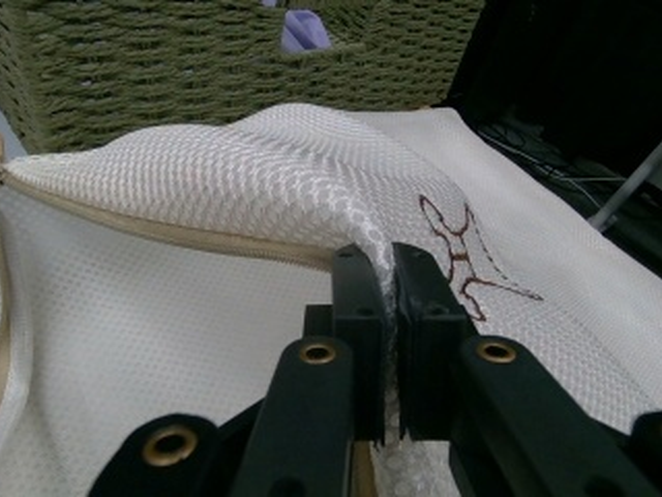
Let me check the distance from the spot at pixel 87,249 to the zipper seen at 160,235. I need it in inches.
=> 2.3 inches.
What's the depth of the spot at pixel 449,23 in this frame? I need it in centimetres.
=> 40.1 centimetres.
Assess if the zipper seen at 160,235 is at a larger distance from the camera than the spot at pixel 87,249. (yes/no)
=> No.
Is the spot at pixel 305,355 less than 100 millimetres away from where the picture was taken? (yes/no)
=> Yes.
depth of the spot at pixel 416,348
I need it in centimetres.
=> 7.6 centimetres.
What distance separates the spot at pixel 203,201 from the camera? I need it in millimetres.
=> 136 millimetres.
